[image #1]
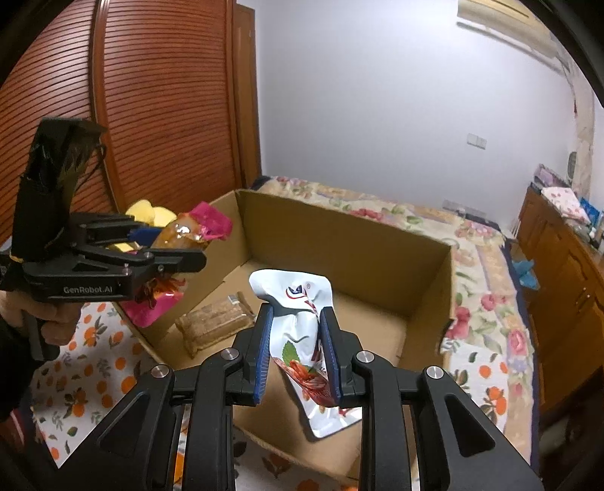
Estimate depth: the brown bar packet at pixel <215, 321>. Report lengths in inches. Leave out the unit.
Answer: 10.5
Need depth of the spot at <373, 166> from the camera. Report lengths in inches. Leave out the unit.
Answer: 70.9
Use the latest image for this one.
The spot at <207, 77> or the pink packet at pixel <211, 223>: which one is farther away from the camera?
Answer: spot at <207, 77>
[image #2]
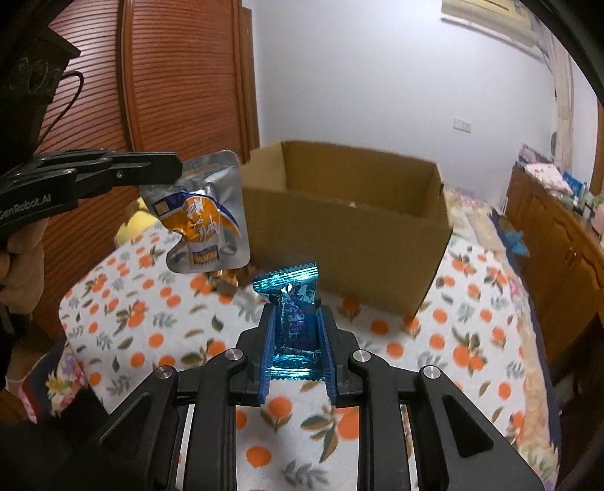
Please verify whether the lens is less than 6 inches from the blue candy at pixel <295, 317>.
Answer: yes
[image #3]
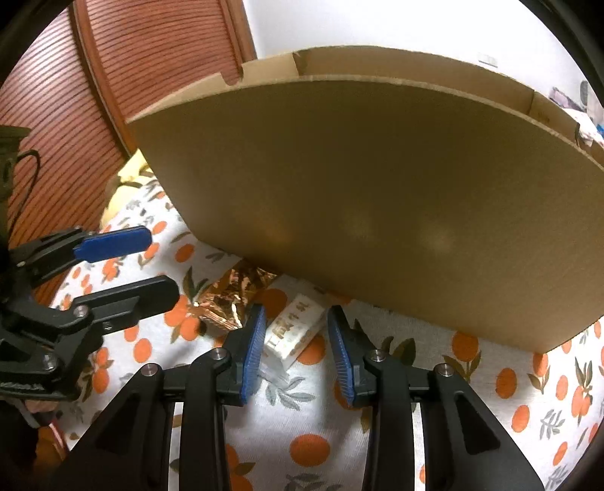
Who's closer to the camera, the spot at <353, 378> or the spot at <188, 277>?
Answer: spot at <353, 378>
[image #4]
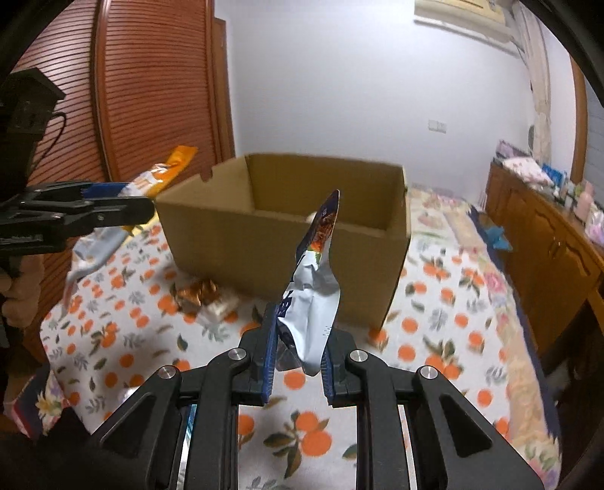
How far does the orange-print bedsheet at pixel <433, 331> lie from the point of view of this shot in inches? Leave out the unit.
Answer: 8.7
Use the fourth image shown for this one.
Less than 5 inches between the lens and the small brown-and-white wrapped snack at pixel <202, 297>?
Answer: no
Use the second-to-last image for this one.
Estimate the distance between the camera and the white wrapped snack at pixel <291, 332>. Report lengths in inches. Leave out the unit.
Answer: 4.9
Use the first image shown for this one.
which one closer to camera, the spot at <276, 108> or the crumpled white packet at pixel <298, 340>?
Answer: crumpled white packet at pixel <298, 340>
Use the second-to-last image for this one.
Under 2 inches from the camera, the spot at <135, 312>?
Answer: no
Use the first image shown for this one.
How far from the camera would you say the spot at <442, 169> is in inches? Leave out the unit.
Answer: 60.0
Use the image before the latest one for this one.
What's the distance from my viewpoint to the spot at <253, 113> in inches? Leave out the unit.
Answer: 2.5
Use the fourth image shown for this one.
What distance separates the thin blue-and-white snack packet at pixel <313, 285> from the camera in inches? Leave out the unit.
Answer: 4.1
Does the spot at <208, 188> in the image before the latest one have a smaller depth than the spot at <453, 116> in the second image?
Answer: yes
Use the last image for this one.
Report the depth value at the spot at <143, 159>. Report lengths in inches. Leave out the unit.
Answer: 30.2
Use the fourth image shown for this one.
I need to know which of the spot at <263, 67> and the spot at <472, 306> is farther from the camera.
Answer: spot at <263, 67>
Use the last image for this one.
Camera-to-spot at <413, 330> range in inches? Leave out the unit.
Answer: 9.0
